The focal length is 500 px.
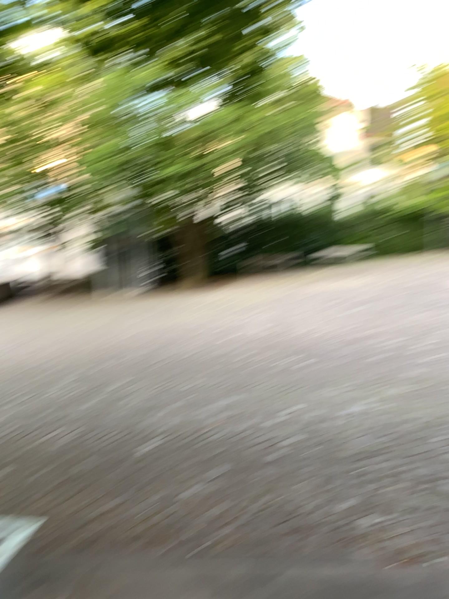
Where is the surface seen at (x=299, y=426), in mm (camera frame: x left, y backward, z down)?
(-654, -4410, 1133)

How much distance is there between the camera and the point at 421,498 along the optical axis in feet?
10.2

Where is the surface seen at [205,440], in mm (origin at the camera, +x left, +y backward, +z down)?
(170, -4324, 1232)

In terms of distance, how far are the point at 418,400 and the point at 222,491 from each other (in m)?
2.26

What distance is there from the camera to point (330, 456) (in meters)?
3.77

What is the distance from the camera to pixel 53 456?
170 inches

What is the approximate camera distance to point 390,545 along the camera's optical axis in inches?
104

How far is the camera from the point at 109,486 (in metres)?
3.62

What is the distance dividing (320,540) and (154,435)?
86.3 inches

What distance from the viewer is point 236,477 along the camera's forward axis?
11.8ft

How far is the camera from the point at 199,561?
256 centimetres

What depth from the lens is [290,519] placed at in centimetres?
297

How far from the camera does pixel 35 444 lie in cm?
469

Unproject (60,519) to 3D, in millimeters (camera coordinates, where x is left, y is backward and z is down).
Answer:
(1049, -3178, 1413)

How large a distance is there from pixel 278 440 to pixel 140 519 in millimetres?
1446
